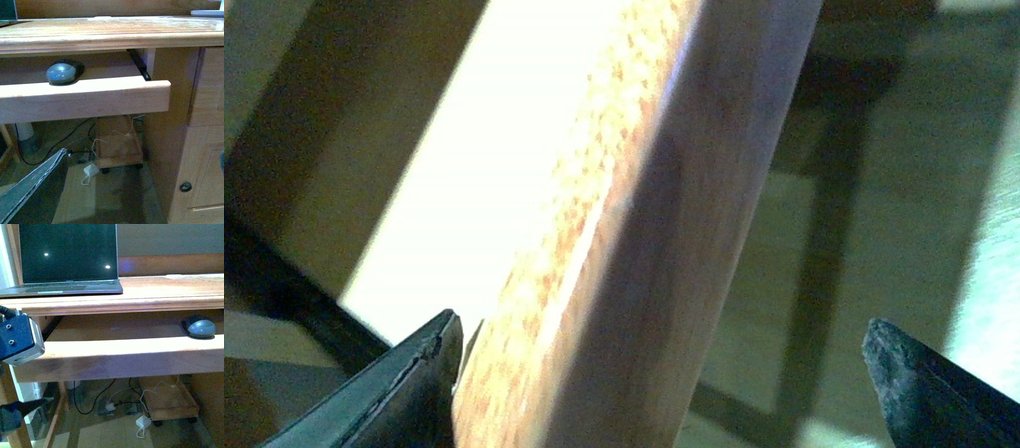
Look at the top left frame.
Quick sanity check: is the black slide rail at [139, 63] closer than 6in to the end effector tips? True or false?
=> False
